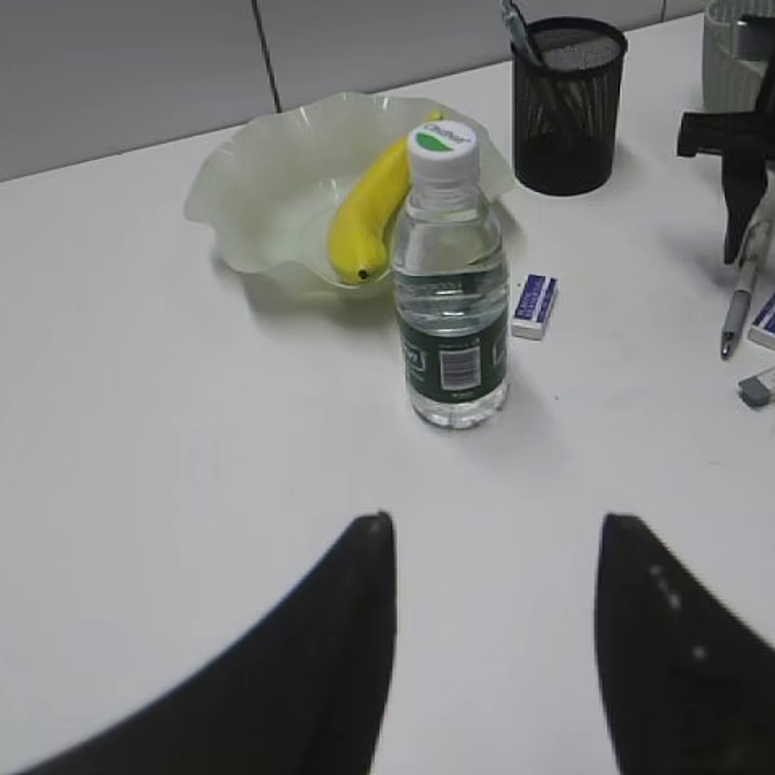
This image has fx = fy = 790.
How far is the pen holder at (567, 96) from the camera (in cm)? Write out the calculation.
Physical size: about 7.4 cm
Edges: (514, 106), (617, 106)
Size in the image = 617 - 514 = 103 px
Distance from the camera = focal length * physical size / size in the image = 790 * 7.4 / 103 = 56.8 cm
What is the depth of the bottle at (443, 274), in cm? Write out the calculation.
Physical size: about 5.4 cm
Edges: (394, 274), (507, 274)
Size in the image = 507 - 394 = 113 px
Distance from the camera = focal length * physical size / size in the image = 790 * 5.4 / 113 = 37.8 cm
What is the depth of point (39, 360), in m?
0.50
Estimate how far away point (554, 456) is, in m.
0.43
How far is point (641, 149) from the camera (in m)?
0.64
